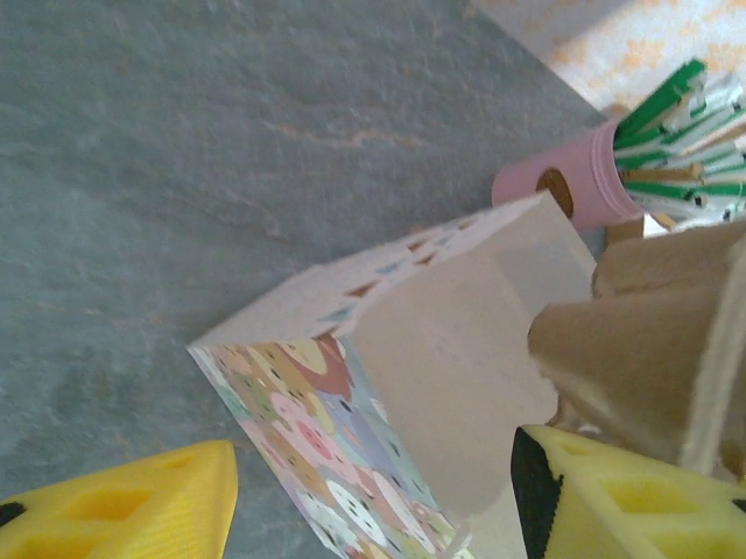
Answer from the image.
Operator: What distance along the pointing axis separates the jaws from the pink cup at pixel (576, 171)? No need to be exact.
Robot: Roughly 40 centimetres ahead of the tips.
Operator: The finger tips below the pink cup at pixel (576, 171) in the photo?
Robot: Yes.
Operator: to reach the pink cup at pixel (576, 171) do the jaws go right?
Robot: yes
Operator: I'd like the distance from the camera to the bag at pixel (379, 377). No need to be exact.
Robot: Around 14 centimetres.
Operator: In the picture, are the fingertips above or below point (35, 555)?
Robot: The fingertips appear above point (35, 555) in the picture.
